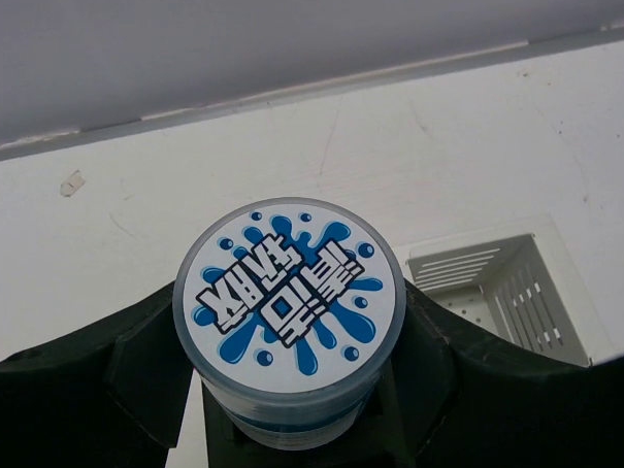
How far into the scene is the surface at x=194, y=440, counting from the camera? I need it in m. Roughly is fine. The surface at x=194, y=440 sits about 0.32 metres away.
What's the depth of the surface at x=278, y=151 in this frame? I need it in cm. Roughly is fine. The surface at x=278, y=151 sits about 43 centimetres away.
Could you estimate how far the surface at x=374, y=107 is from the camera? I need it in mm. Approximately 442 millimetres.
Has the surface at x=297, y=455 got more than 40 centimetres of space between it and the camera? no
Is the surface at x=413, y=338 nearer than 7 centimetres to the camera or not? no
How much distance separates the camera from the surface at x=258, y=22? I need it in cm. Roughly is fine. About 39 centimetres.
